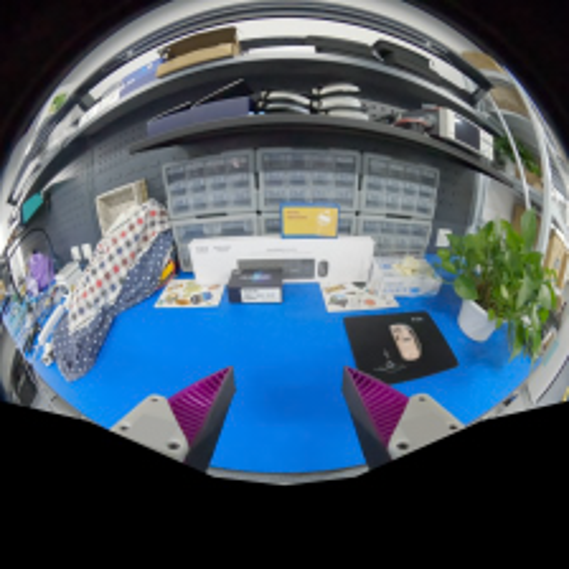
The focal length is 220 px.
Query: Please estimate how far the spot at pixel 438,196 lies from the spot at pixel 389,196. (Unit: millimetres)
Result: 363 mm.
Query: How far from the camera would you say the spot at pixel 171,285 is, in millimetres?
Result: 669 mm.
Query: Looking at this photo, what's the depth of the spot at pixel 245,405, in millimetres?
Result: 346 mm.
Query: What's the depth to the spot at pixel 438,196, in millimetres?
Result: 709 mm.
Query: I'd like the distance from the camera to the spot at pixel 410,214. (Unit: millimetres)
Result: 608 mm.
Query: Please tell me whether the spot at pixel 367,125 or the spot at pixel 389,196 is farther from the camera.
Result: The spot at pixel 389,196.
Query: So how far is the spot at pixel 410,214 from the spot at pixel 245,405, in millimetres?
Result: 694 mm.
